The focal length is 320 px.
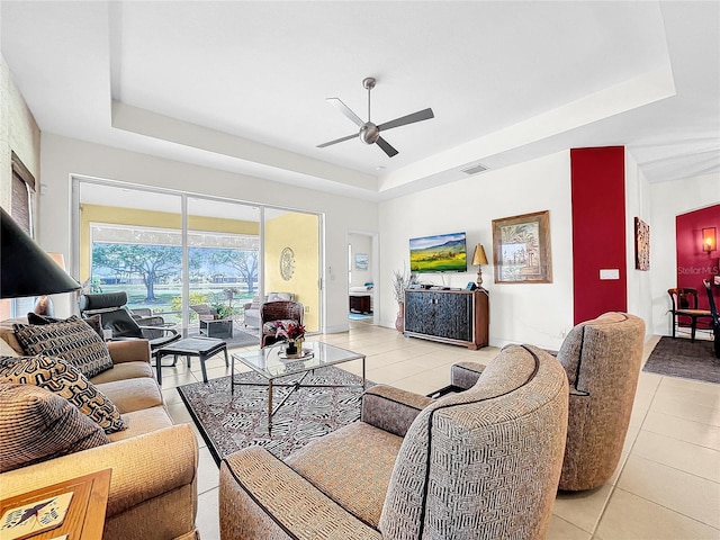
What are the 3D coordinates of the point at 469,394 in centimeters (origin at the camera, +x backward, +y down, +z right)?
(-64, 25, 22)

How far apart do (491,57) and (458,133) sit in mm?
1528

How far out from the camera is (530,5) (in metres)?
2.33

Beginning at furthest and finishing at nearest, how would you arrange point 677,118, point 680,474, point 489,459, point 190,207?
point 190,207 > point 677,118 > point 680,474 > point 489,459

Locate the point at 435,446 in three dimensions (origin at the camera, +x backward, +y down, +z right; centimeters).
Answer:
(-54, 30, 13)

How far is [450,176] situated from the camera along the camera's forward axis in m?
5.35

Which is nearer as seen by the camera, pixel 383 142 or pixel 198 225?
pixel 383 142

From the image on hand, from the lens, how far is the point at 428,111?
9.56ft

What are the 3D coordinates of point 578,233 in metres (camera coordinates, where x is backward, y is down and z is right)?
(-4.24, -0.49, 2.92)

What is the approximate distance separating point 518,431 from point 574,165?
4.84 m

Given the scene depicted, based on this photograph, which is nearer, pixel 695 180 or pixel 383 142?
pixel 383 142

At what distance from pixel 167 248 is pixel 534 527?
523 cm

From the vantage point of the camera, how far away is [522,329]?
480 cm

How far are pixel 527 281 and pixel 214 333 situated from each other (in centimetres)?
479

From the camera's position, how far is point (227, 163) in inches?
185

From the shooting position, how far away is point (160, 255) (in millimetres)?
4633

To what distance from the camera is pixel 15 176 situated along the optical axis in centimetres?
283

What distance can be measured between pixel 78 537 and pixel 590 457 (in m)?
1.98

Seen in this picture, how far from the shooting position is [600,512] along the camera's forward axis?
1.58 metres

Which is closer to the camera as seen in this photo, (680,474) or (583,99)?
(680,474)

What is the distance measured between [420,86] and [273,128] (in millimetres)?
2007

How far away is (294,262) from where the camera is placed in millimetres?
6238

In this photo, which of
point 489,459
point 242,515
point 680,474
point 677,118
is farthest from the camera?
point 677,118
